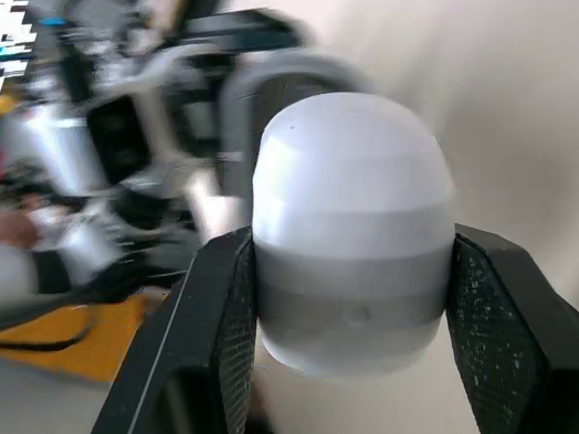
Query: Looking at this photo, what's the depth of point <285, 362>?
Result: 9.2 cm
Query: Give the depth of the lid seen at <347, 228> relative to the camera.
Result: 7.6 cm
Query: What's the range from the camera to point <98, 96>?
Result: 19.7 cm
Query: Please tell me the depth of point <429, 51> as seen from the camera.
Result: 25.4 cm
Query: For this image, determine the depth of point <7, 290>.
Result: 36.5 cm
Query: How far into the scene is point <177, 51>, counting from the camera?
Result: 22.0 cm
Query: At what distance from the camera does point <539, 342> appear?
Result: 5.8 cm
